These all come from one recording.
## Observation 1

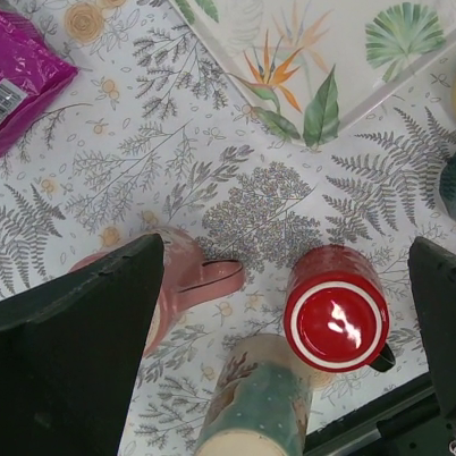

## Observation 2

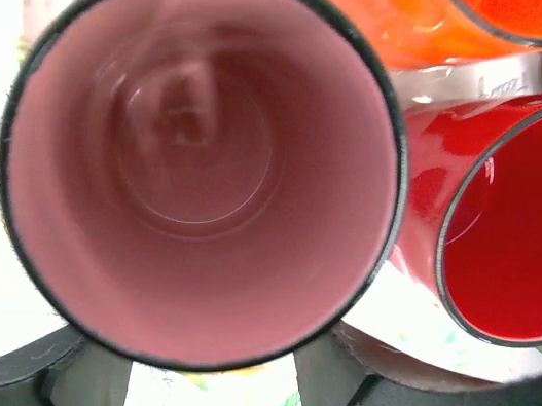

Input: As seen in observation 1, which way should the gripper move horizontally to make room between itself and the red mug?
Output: Left.
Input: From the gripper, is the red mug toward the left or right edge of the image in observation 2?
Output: Right.
